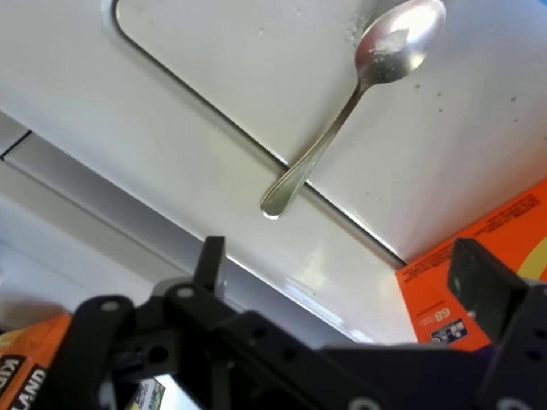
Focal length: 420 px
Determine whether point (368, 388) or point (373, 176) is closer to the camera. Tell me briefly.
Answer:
Looking at point (368, 388) and point (373, 176), the camera sits closer to point (368, 388).
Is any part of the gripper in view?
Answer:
Yes, black gripper parts show along the bottom.
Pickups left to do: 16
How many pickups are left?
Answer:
16 pickups
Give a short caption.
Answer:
Metal spoon on a white surface
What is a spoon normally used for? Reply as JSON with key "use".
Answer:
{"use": "eating or stirring food"}
